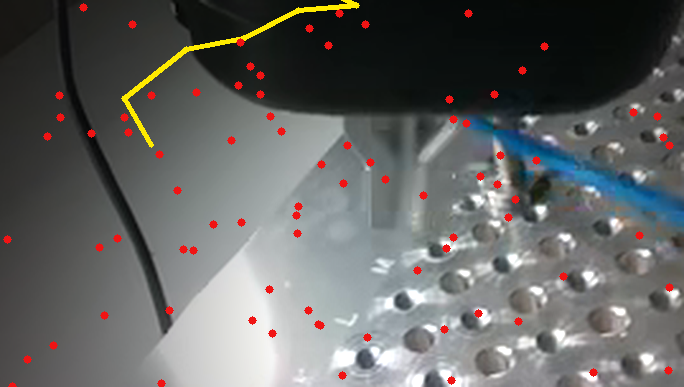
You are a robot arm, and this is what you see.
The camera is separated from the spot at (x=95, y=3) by 234.2 cm.
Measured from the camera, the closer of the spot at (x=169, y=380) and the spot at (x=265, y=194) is the spot at (x=169, y=380).
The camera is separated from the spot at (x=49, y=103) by 191.0 cm.
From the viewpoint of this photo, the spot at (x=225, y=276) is 23.3 cm away.
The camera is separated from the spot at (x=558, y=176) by 22.5 cm.
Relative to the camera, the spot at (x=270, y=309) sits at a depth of 21.7 cm.
